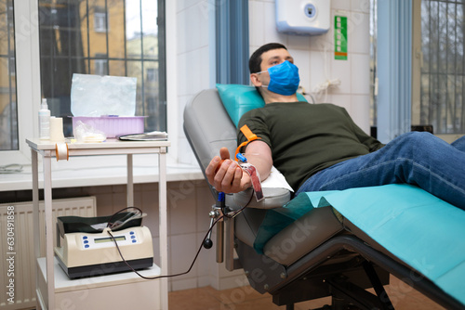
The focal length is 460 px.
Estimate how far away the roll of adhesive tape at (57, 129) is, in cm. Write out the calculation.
Edges: (56, 117), (57, 142)
Actual size ≈ 8.5 cm
Size in the image = √((57 − 56)² + (142 − 117)²) = 25 px
Depth = focal length × actual size ÷ size in the image = 460 × 8.5 ÷ 25 = 156.4 cm
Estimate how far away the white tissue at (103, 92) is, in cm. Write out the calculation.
Edges: (70, 94), (136, 97)
Actual size ≈ 24.0 cm
Size in the image = √((136 − 70)² + (97 − 94)²) = 66 px
Depth = focal length × actual size ÷ size in the image = 460 × 24.0 ÷ 66 = 167.3 cm
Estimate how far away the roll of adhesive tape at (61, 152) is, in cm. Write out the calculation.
Edges: (62, 142), (62, 160)
Actual size ≈ 5.5 cm
Size in the image = 160 − 142 = 18 px
Depth = focal length × actual size ÷ size in the image = 460 × 5.5 ÷ 18 = 140.6 cm
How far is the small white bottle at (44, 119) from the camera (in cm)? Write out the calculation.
Edges: (44, 98), (44, 139)
Actual size ≈ 14.6 cm
Size in the image = 139 − 98 = 41 px
Depth = focal length × actual size ÷ size in the image = 460 × 14.6 ÷ 41 = 163.8 cm
